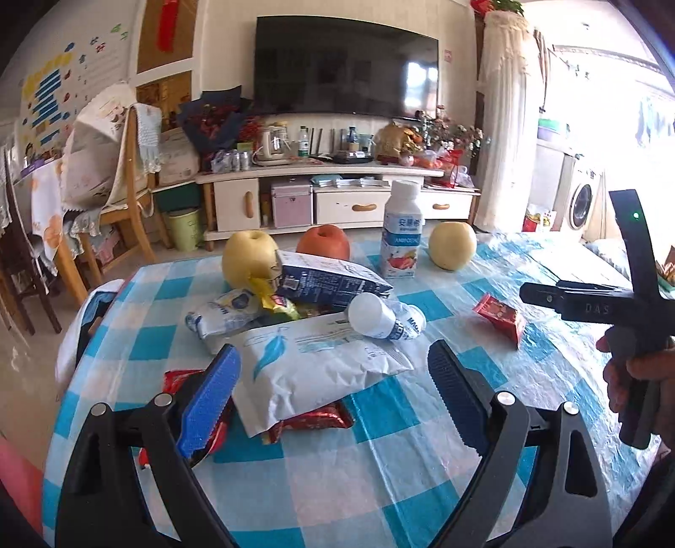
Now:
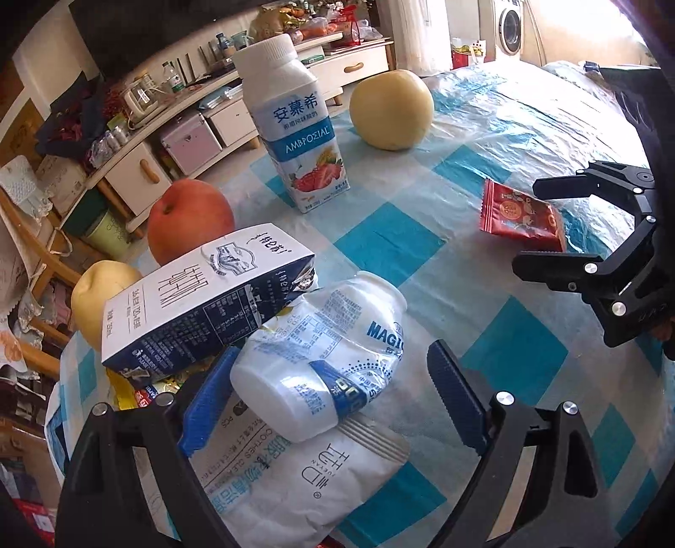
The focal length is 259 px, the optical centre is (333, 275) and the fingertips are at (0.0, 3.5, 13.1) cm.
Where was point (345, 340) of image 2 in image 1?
[397, 317]
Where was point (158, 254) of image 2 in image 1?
[309, 251]
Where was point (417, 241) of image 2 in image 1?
[439, 310]
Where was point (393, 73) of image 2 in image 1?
[461, 223]
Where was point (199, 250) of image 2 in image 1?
[337, 260]
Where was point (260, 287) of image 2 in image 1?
[366, 286]
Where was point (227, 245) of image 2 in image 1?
[352, 266]
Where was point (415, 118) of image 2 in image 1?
[461, 255]
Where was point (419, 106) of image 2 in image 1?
[466, 249]
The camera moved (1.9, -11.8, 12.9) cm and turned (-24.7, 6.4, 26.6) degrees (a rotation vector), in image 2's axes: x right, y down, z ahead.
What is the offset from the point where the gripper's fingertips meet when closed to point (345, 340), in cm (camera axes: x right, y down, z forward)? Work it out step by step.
Same point in image 1: (397, 317)
Lens distortion: small
Corrected for the turn = (397, 317) rotated by (24.7, -6.4, -26.6) degrees = (356, 180)
Parallax in y = 180 - 340 = -160 px
Pixels from centre = 180 - 275 = -95 px
Depth = (focal length · move down - pixels from centre · move ahead) / parallax = (259 · (-11.8) - (-95) · 12.9) / (-160) = (-3056.2 - (-1225.5)) / (-160) = -1830.7 / (-160) = 11.4 cm
Right of the camera = (x - centre x) · depth / focal length = (345 - 333) · 11.4 / 259 = 0.5 cm
Down from the camera = (y - centre y) · depth / focal length = (340 - 275) · 11.4 / 259 = 2.9 cm
Offset = (right, down, depth) - fingertips = (0.5, 2.9, 11.4) - (0.0, 3.5, 13.1) = (0.5, -0.6, -1.7) cm
Between the fingers? yes
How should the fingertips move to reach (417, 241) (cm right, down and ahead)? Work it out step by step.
Same point in image 1: (439, 310)
Lens distortion: small
Corrected for the turn = (439, 310) rotated by (24.7, -6.4, -26.6) degrees = (392, 153)
Parallax in y = 153 - 241 = -88 px
Pixels from centre = 153 - 275 = -122 px
Depth = (focal length · move down - pixels from centre · move ahead) / parallax = (259 · (-11.8) - (-122) · 12.9) / (-88) = (-3056.2 - (-1573.8)) / (-88) = -1482.4 / (-88) = 16.8 cm
Right of the camera ≈ 5.7 cm
Down from the camera ≈ -2.3 cm
Offset = (right, down, depth) - fingertips = (5.7, -2.3, 16.8) - (0.0, 3.5, 13.1) = (5.7, -5.8, 3.7) cm
Between the fingers? no
